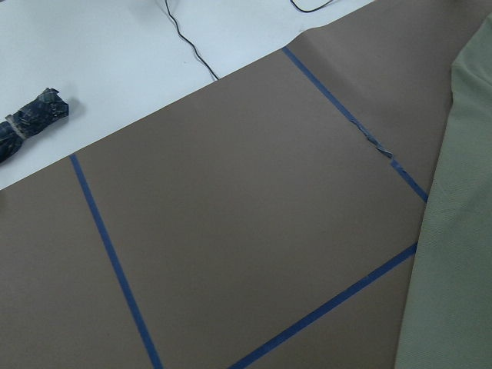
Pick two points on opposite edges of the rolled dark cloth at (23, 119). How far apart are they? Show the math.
Physical size ≈ 5.2 cm
Edge pixels: (17, 111), (34, 134)
Size in pixels = √((34 - 17)² + (134 - 111)²) = 29 px
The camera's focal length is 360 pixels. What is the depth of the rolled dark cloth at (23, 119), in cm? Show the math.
Depth = focal length · physical size / size in pixels = 360 · 5.2 / 29 = 64.6 cm
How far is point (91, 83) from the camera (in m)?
0.775
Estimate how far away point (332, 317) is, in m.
0.427
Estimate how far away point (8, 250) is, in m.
0.502
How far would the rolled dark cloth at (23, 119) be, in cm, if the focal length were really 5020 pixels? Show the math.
Depth = focal length · physical size / size in pixels = 5020 · 5.2 / 29 = 900.1 cm
